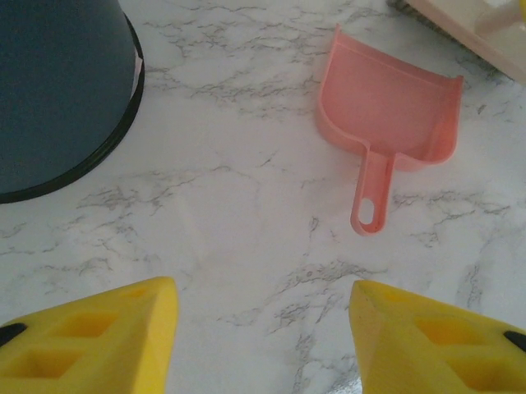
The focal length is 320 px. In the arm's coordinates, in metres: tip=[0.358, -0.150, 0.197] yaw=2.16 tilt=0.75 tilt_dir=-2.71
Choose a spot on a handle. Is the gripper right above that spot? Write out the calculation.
Handle: pixel (376, 167)
Spot straight below the gripper: (234, 278)
Offset right in the picture: about 0.123 m
Offset up in the picture: about 0.097 m
Picture right, in the arm's axes = (cos(yaw), sin(yaw)) = (cos(2.16), sin(2.16)) = (-0.556, 0.831)
Picture up, in the arm's axes = (-sin(yaw), cos(yaw)) = (-0.831, -0.556)
Move = offset right * picture right + offset up * picture up = 0.123 * (-0.556, 0.831) + 0.097 * (-0.831, -0.556) = (-0.149, 0.048) m
Goal = tip + move = (0.358, -0.150) + (-0.149, 0.048) = (0.209, -0.102) m
Distance to move = sqrt((-0.149)^2 + 0.048^2) = 0.157 m
Lined up (within 0.02 m)? 0.157 >= 0.02, so no
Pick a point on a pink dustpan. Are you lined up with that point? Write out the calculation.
Pink dustpan: pixel (389, 111)
Spot straight below the gripper: (234, 278)
Offset right in the picture: about 0.152 m
Offset up in the picture: about 0.164 m
Picture right, in the arm's axes = (cos(yaw), sin(yaw)) = (cos(2.16), sin(2.16)) = (-0.556, 0.831)
Picture up, in the arm's axes = (-sin(yaw), cos(yaw)) = (-0.831, -0.556)
Move = offset right * picture right + offset up * picture up = 0.152 * (-0.556, 0.831) + 0.164 * (-0.831, -0.556) = (-0.221, 0.035) m
Goal = tip + move = (0.358, -0.150) + (-0.221, 0.035) = (0.137, -0.115) m
Distance to move = sqrt((-0.221)^2 + 0.035^2) = 0.224 m
Lined up (within 0.02 m)? 0.224 >= 0.02, so no
